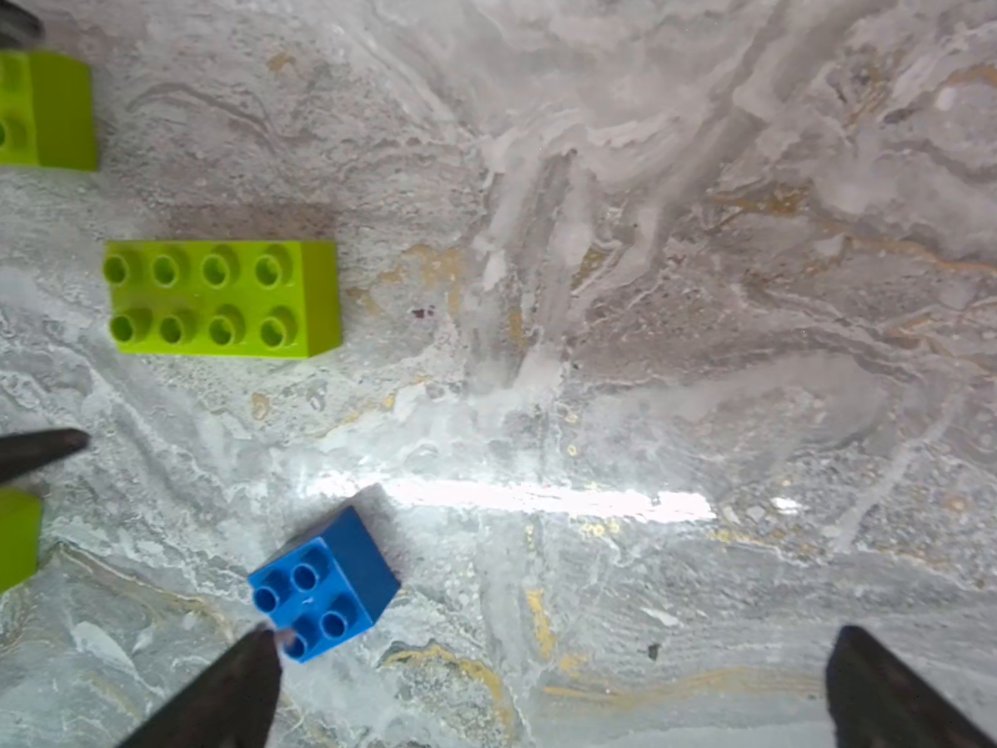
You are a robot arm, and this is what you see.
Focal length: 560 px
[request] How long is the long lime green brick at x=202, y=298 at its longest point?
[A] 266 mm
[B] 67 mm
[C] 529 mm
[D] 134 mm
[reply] [B]
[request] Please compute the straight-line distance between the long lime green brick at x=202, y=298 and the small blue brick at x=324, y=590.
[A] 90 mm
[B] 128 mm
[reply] [A]
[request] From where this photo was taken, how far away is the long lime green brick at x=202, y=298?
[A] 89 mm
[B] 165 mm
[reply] [B]
